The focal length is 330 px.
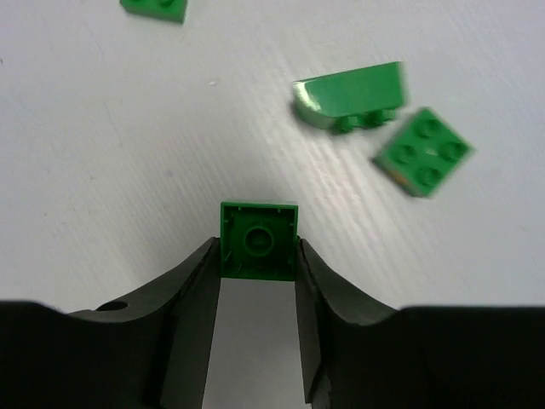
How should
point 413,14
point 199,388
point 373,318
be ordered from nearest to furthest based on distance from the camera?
point 373,318 → point 199,388 → point 413,14

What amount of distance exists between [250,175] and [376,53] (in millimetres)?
93

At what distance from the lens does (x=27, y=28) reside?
182mm

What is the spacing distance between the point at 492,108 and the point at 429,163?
54 mm

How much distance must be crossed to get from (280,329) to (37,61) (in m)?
0.201

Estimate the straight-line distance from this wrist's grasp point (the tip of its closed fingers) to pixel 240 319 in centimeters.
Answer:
5.9

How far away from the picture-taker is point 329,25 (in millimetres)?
176

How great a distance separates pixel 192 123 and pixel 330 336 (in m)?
0.150

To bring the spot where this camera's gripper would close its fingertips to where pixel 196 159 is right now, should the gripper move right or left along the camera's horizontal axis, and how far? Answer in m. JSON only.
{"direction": "left", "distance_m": 0.035}

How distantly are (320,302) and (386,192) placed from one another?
4.54 inches

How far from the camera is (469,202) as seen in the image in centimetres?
17.8

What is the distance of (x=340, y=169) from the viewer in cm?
18.0

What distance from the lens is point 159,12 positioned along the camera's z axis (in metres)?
0.170

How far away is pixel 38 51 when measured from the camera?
18.2 cm

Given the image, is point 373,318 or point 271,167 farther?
point 271,167

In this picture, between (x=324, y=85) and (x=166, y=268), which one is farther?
(x=166, y=268)

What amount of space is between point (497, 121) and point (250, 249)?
0.486 ft

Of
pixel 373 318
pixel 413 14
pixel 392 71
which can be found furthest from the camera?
pixel 413 14

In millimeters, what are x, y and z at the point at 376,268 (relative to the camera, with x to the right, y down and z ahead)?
(57, 32, 182)

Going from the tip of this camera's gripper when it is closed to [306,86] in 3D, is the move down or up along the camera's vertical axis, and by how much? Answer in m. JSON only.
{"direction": "up", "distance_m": 0.071}

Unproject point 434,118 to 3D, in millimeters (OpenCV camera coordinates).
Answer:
(76, -43, 155)

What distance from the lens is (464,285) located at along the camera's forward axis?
181 mm

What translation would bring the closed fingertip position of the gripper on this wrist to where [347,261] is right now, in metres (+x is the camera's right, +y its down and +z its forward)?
(0.047, 0.012, 0.033)

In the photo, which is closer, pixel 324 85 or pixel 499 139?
pixel 324 85

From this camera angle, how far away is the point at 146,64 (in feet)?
0.592

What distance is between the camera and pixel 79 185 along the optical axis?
186 millimetres

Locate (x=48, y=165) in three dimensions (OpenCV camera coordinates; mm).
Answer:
(-126, -25, 186)
